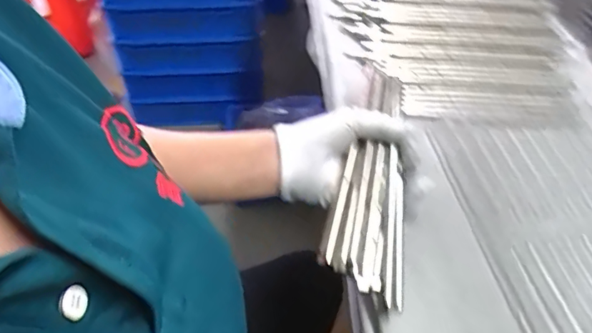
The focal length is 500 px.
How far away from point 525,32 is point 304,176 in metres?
0.375

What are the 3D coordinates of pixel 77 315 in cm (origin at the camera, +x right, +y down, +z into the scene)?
(-8.2, 5.6, 18.8)

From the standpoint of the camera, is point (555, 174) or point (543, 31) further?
point (543, 31)

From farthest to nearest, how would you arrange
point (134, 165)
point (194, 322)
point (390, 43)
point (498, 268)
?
point (390, 43), point (498, 268), point (134, 165), point (194, 322)

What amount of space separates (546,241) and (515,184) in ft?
0.205

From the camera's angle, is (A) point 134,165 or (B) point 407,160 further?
(B) point 407,160

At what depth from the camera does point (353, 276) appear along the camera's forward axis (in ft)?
1.205

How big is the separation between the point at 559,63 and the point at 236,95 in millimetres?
1031

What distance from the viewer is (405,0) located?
631mm

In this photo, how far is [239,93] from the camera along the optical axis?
1484 mm

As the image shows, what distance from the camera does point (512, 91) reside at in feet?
1.815

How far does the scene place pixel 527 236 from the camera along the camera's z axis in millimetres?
424

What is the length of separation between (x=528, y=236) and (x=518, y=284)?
2.04 inches

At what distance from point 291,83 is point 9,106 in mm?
1945

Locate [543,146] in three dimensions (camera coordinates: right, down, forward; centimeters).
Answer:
(24.6, -2.0, 50.0)

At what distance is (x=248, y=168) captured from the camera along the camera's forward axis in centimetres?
41.2

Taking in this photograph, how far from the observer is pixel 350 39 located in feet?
2.007

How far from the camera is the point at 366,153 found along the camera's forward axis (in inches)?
16.78

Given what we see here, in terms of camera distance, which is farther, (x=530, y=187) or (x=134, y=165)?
(x=530, y=187)

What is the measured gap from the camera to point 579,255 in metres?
0.411

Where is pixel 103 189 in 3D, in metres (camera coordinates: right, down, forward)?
(-0.086, 0.010, 0.225)

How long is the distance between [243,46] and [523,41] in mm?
917

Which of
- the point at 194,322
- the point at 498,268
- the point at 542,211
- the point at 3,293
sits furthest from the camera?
the point at 542,211
